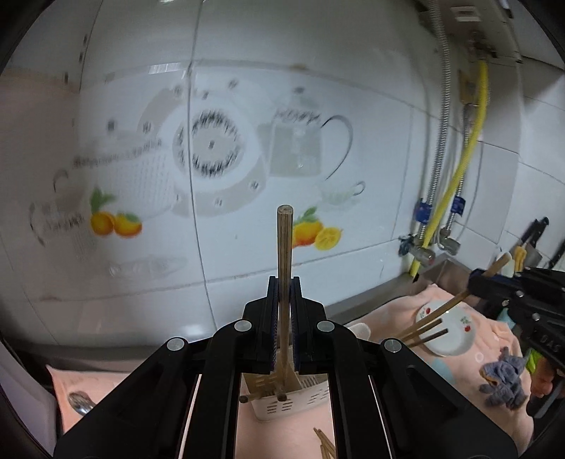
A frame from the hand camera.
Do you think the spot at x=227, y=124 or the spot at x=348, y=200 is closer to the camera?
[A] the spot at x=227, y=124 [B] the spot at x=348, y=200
[A] the spot at x=227, y=124
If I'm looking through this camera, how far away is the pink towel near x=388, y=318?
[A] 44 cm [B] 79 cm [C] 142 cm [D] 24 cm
[A] 44 cm
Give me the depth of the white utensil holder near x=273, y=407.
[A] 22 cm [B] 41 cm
[A] 22 cm
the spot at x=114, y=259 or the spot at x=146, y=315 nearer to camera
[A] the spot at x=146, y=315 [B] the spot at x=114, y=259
[B] the spot at x=114, y=259
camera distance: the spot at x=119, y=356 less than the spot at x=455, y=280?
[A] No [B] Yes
[B] Yes
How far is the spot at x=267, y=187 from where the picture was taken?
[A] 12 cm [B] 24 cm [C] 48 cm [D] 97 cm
[B] 24 cm
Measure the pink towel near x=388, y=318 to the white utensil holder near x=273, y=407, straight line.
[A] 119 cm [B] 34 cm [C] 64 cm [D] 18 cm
[B] 34 cm
